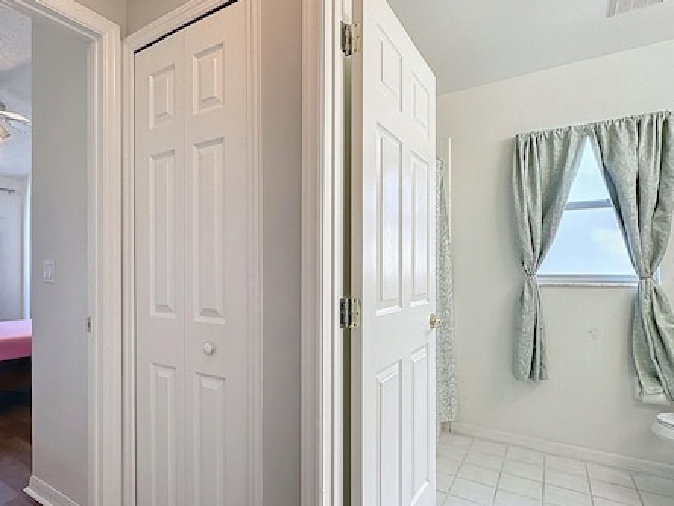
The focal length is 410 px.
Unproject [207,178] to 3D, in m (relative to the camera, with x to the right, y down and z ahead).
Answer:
(-0.45, -0.25, 1.34)

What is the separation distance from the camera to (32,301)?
189cm

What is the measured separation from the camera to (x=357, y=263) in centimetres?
119

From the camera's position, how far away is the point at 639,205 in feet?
8.30

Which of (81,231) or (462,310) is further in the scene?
(462,310)

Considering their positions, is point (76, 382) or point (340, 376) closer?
point (340, 376)

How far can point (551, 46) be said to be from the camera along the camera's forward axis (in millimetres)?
2518

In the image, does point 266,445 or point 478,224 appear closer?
point 266,445

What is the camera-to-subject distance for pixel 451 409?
2.82m

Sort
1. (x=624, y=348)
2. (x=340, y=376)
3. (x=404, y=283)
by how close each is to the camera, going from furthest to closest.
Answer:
(x=624, y=348), (x=404, y=283), (x=340, y=376)

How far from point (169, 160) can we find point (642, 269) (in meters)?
2.56

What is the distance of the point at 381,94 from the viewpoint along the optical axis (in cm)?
136

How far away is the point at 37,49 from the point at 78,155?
70 centimetres

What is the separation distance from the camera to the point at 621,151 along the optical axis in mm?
2555

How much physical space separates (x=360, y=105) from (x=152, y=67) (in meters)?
0.85

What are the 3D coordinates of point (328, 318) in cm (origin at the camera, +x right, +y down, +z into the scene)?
(-3, 18, 111)

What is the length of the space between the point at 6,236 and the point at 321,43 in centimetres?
626

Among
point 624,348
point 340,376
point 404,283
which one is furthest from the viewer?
point 624,348

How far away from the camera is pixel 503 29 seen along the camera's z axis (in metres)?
2.32

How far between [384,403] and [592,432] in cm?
195

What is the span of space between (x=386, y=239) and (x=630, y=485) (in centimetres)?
213

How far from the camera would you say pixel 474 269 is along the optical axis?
296 centimetres

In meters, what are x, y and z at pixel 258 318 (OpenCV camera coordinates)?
(-0.24, 0.20, 1.21)
